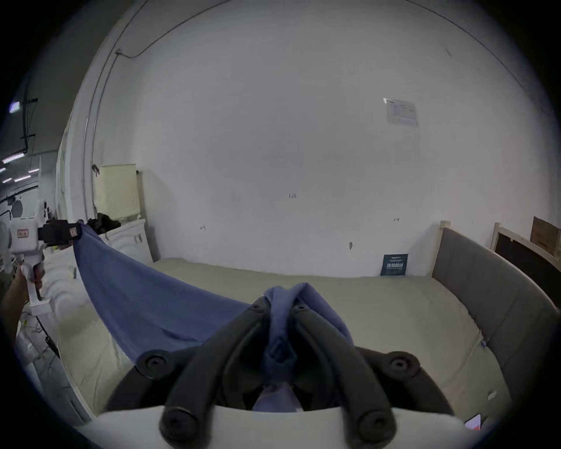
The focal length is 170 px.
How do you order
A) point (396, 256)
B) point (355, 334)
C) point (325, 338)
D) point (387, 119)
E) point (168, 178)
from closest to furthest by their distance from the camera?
point (325, 338) → point (355, 334) → point (387, 119) → point (396, 256) → point (168, 178)

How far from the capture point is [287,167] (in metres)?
0.884

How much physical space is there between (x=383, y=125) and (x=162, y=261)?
1821 mm

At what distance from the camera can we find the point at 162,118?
3.158 ft

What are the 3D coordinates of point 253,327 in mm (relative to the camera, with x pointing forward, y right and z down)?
(73, -14, 51)

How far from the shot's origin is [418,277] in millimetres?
768

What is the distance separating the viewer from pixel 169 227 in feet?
3.904

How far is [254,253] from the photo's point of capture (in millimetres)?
1057

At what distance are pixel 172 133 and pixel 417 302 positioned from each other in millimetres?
1889

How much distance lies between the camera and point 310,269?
999 mm

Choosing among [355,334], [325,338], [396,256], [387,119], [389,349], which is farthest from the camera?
[396,256]

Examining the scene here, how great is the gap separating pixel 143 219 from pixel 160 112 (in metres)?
0.941

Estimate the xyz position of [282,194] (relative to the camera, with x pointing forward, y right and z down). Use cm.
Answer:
(92.7, 1.1, -17.1)

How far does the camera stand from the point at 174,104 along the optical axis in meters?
0.911

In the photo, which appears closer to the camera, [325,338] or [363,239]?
[325,338]

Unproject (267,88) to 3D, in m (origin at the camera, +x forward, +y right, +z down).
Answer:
(0.776, -0.079, -0.817)

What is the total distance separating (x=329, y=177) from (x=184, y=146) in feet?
3.325

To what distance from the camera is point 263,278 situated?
3.180 feet

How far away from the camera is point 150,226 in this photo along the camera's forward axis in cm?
125.6

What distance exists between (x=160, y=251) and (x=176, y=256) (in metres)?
0.226

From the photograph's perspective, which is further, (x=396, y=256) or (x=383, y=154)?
(x=396, y=256)

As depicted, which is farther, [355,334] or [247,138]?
[247,138]

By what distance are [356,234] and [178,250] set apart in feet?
4.414
